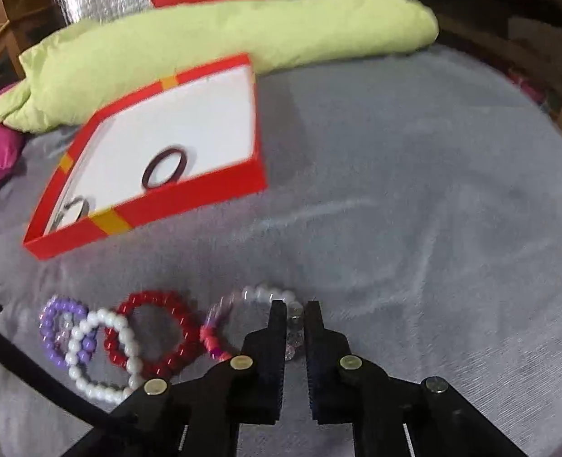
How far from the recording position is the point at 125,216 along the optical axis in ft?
0.629

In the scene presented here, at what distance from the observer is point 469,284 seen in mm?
130

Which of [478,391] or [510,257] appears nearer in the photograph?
[478,391]

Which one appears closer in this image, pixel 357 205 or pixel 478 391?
pixel 478 391

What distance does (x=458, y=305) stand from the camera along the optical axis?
0.412ft

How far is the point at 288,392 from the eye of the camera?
11.9cm

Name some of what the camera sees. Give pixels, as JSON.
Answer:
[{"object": "clear-and-pink bracelet", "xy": [216, 321]}]

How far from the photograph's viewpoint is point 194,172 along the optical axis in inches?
8.78

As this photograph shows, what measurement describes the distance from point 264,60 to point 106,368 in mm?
396

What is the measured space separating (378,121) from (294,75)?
0.166 metres

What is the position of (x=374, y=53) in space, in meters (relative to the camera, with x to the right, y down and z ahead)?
(0.140, -0.270, 0.350)

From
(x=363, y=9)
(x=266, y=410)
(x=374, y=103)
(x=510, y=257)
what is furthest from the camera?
(x=363, y=9)

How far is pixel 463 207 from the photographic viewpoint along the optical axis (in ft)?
0.531

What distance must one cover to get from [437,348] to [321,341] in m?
0.076

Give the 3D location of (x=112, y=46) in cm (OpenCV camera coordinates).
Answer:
(-27.0, -29.0, 31.1)

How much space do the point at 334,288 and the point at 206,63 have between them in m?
0.362

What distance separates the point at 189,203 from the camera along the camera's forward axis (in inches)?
7.69

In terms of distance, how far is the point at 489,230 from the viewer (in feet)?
0.483
